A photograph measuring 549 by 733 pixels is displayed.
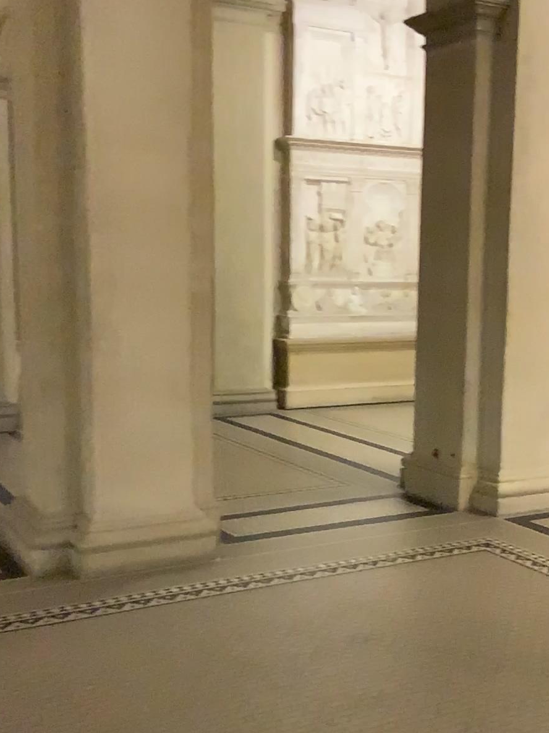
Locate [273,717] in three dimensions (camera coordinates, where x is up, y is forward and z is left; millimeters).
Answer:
(-1198, 3337, 4)

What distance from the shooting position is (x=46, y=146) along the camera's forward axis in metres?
4.96

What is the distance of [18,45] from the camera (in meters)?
4.90

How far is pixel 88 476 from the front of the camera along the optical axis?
5.01m

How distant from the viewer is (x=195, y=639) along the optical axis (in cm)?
407

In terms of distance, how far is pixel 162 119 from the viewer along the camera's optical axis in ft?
16.1

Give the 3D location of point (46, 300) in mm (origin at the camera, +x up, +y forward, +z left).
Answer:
(329, 5036, 1138)

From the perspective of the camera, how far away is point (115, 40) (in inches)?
190

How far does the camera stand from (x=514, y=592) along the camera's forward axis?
15.2 ft

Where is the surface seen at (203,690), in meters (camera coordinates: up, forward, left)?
(-1.17, 3.57, 0.26)

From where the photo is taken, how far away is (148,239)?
496 centimetres

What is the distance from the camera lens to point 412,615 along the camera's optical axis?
4.32 meters
